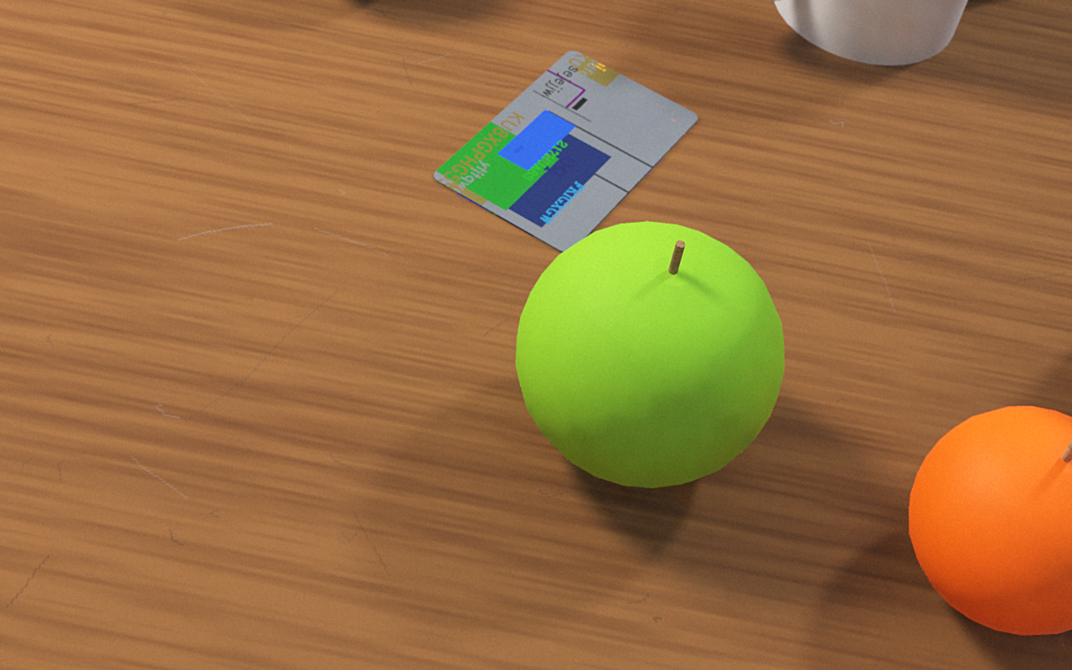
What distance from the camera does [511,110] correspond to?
1.742 ft

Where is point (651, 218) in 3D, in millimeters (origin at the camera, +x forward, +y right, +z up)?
(507, 37, 38)

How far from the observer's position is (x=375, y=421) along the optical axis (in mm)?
440

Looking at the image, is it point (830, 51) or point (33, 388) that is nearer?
point (33, 388)

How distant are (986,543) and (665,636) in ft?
0.28

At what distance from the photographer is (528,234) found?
1.624ft

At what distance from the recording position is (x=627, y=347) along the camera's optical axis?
390 mm

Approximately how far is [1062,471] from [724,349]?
8.9 centimetres

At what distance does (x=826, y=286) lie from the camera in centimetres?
49.7

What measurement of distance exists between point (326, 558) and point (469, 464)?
5.0 centimetres

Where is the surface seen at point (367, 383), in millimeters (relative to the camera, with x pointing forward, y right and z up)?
(448, -49, -14)

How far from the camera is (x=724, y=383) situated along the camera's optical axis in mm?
393

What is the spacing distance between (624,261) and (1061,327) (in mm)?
175

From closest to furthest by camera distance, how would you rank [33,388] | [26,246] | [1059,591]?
1. [1059,591]
2. [33,388]
3. [26,246]

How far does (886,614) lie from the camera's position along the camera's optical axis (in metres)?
0.42

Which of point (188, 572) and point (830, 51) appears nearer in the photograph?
point (188, 572)

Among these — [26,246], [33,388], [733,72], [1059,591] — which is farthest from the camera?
[733,72]

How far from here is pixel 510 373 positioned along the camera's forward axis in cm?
45.7

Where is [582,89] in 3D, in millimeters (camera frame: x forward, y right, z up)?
(543, 16, 86)

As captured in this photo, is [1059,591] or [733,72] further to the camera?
[733,72]

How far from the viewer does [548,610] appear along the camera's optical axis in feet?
1.34

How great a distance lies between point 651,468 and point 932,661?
91 millimetres
